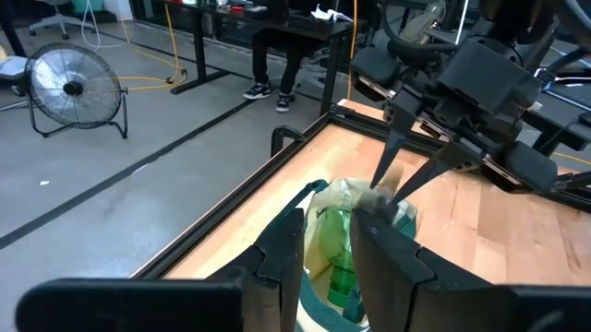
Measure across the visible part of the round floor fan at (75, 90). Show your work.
Physical size ≈ 53.7 cm
Endpoints: (75, 127), (77, 46)
Apparent size = √((77 − 75)² + (127 − 46)²) = 81 px
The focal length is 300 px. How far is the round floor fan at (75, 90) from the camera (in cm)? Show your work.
Distance = focal length × physical size / apparent size = 300 × 53.7 / 81 = 198.9 cm
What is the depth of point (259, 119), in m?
2.600
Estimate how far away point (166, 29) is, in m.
4.555
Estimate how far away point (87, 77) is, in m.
2.003
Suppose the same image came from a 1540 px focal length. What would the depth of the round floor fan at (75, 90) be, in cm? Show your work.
Distance = focal length × physical size / apparent size = 1540 × 53.7 / 81 = 1021.0 cm
